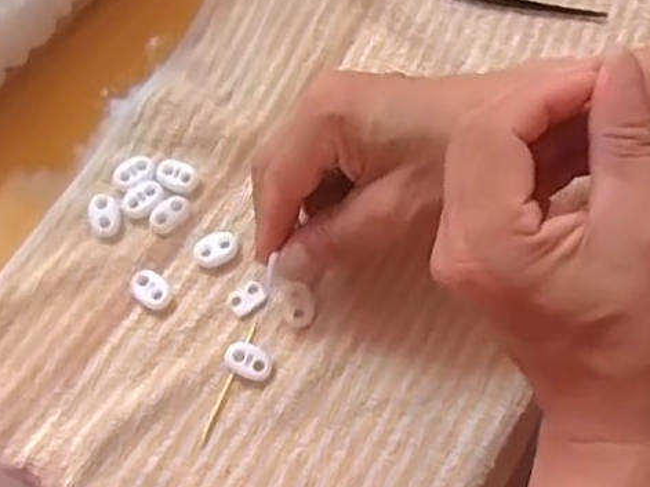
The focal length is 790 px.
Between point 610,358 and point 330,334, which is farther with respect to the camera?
point 330,334

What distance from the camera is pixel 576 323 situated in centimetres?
23.9

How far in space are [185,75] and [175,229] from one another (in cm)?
9.5

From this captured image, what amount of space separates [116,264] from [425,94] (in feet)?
0.58

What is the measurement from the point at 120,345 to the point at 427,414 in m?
0.15

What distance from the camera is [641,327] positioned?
0.24m

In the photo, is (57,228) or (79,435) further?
(57,228)

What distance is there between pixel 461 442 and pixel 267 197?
0.468 ft

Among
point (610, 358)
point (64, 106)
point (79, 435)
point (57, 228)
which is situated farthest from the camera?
point (64, 106)

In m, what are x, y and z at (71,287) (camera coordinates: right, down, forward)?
(-0.125, 0.022, 0.389)

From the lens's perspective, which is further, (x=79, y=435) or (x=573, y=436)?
(x=79, y=435)

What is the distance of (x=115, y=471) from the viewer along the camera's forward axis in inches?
14.05

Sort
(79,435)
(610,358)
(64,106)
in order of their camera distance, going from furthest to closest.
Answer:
(64,106), (79,435), (610,358)

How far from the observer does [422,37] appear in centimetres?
43.2

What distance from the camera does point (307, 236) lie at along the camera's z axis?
0.35 metres

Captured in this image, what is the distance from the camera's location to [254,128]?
1.370 feet

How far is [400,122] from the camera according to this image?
1.026 feet

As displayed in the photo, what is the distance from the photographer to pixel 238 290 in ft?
1.25

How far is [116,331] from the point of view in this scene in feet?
1.25

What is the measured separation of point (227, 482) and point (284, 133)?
0.16 m

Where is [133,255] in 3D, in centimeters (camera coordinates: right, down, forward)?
(-9.6, 0.6, 39.4)

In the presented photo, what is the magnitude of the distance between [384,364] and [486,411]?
5.2cm

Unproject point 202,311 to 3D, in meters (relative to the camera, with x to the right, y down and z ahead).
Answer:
(-0.060, 0.033, 0.383)
